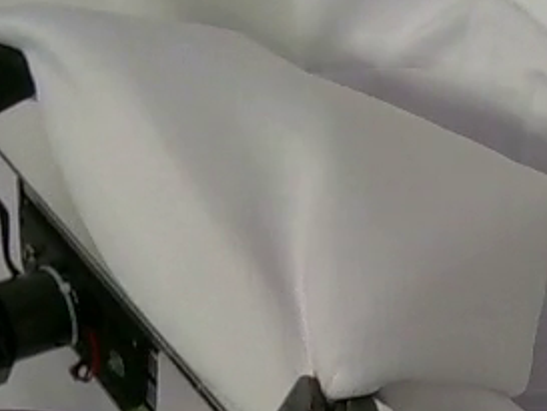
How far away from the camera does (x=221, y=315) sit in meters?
0.165

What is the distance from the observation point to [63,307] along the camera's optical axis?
0.605m

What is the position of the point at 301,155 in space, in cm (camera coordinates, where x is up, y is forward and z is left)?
(1.0, 17.2, -0.6)

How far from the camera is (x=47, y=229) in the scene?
652 mm

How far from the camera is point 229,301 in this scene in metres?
0.163

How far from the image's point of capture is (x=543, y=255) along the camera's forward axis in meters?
0.165

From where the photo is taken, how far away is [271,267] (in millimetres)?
157

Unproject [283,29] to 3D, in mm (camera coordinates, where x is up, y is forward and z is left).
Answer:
(77, 360, -6)

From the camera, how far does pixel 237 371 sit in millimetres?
161

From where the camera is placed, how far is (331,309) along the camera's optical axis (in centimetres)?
14.0

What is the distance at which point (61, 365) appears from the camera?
72.0 centimetres

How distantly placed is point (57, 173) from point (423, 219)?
0.498m

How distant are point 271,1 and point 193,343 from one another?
22.4 centimetres

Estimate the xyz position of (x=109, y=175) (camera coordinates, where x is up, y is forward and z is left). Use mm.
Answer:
(7, 207, 41)

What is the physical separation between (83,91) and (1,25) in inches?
1.96

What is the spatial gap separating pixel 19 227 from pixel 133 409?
199 millimetres

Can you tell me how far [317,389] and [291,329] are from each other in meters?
0.021
